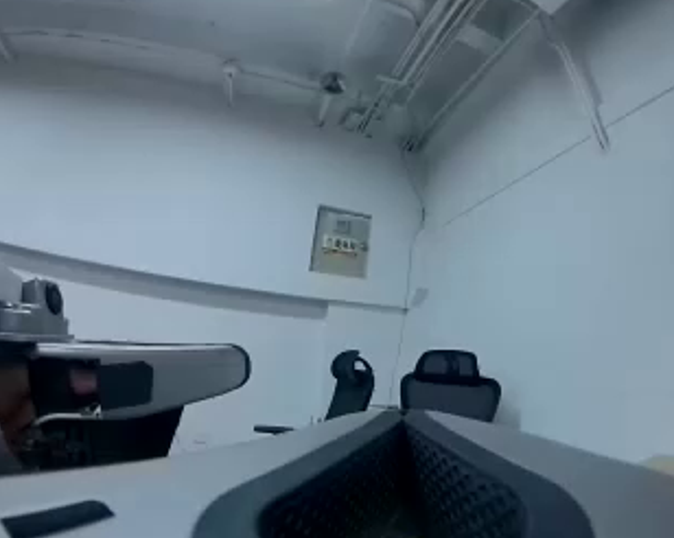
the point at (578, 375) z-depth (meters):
1.15
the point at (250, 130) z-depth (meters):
2.69
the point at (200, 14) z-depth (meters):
2.10
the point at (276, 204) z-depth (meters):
2.64
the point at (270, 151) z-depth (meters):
2.70
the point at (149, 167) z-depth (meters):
2.43
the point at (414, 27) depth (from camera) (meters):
2.03
